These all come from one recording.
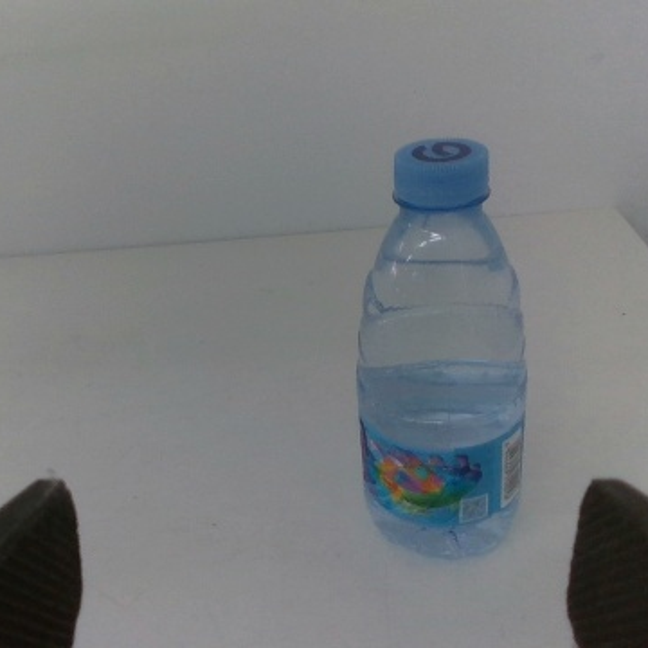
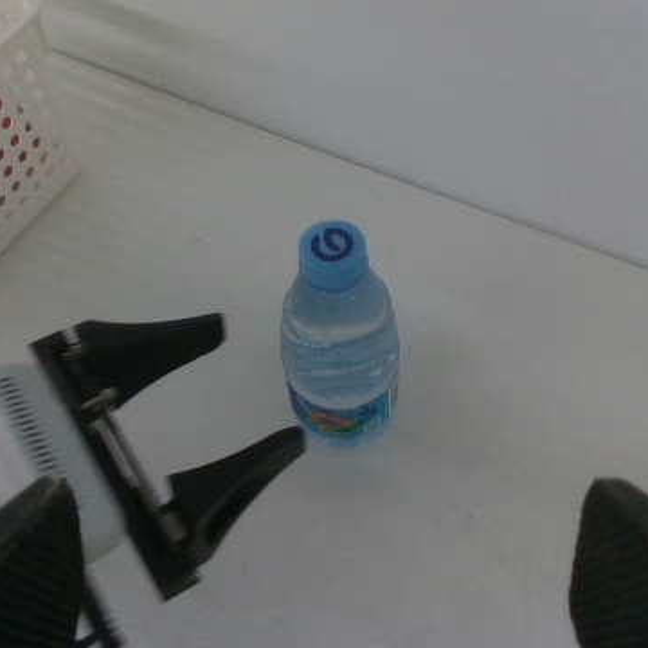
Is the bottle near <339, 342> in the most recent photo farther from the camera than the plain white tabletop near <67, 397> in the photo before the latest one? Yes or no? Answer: No.
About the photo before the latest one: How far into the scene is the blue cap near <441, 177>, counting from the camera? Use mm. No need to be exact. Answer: Roughly 251 mm.
